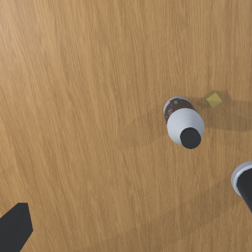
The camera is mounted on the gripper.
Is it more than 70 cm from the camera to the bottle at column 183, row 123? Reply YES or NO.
NO

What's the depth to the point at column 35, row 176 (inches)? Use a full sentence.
From the lens, the point at column 35, row 176 is about 23.1 in away.

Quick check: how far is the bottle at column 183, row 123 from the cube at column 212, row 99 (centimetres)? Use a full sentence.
The actual distance between the bottle at column 183, row 123 and the cube at column 212, row 99 is close to 13.5 cm.

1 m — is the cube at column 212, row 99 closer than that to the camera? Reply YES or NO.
YES

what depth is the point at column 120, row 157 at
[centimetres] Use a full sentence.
The camera sees the point at column 120, row 157 at a depth of 55.2 cm.

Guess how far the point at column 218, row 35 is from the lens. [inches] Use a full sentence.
From where the picture was taken, the point at column 218, row 35 is about 17.7 in away.

